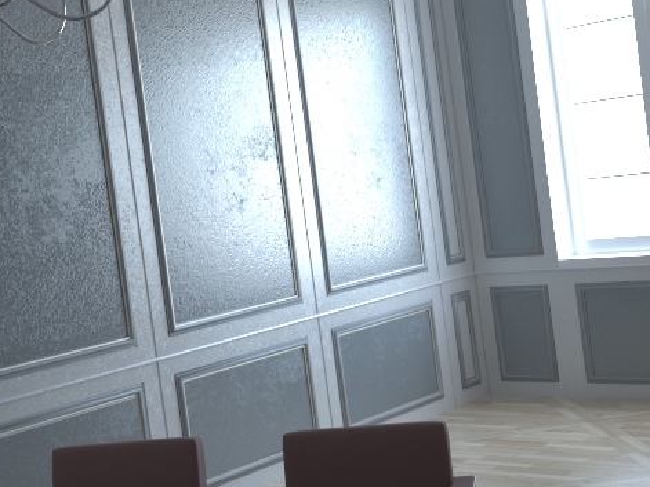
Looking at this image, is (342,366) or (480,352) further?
(480,352)

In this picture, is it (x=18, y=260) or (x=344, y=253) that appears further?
(x=344, y=253)

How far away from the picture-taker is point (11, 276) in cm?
435

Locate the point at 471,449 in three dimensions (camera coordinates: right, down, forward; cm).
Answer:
(65, 92, 558)

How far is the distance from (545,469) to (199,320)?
1532mm

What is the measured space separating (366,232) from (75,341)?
188cm

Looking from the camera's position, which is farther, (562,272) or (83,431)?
(562,272)

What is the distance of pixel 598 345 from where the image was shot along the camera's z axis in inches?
249

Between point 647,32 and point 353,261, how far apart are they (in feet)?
5.94

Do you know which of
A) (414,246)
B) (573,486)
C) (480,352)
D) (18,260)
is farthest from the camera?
(480,352)

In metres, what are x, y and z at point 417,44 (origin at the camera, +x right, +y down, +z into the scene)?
(0.47, -1.03, 6.42)

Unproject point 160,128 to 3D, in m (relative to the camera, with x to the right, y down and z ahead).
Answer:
(-0.67, -0.47, 4.97)

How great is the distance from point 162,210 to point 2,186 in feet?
2.60

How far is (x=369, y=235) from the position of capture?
6.00 meters

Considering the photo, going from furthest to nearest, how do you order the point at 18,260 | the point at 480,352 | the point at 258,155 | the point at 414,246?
the point at 480,352
the point at 414,246
the point at 258,155
the point at 18,260

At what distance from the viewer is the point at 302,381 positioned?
556 cm

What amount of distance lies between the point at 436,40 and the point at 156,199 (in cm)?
224

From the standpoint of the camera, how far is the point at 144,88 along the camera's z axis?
491 centimetres

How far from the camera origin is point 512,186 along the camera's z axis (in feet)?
21.3

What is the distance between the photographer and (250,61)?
5.41 metres

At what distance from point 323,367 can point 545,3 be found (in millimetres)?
2257

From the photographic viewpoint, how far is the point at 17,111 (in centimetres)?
441

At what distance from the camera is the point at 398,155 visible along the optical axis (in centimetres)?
623
